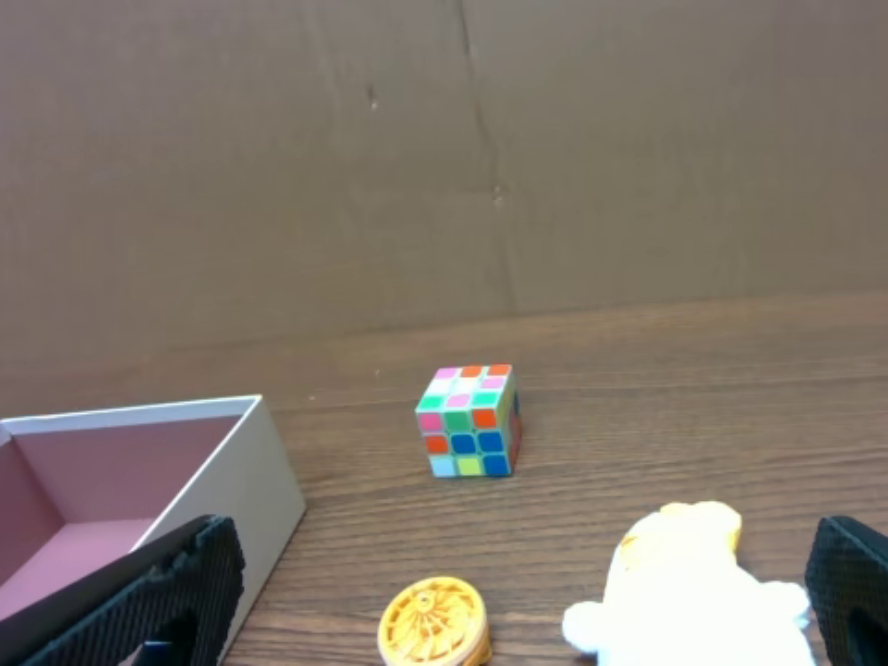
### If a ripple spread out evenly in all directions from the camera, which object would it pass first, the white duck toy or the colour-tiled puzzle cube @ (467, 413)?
The white duck toy

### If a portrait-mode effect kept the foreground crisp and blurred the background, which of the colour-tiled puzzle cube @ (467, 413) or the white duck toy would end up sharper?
The white duck toy

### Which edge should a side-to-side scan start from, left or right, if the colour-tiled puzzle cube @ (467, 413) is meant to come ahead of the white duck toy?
Left

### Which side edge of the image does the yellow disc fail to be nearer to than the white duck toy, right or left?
Right

